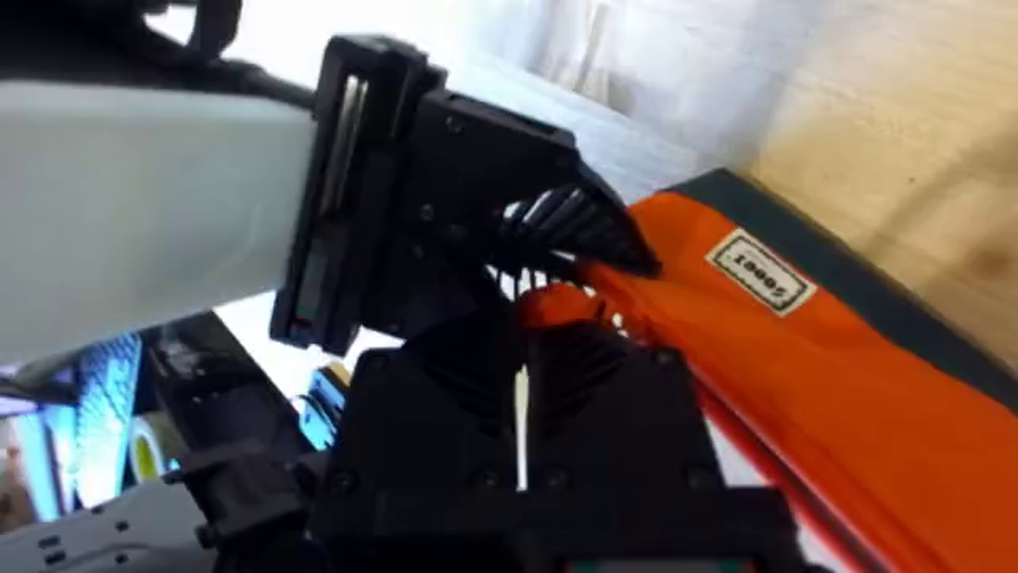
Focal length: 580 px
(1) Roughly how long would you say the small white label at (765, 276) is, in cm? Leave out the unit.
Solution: 3.7
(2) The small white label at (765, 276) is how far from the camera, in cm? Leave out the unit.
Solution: 22.0
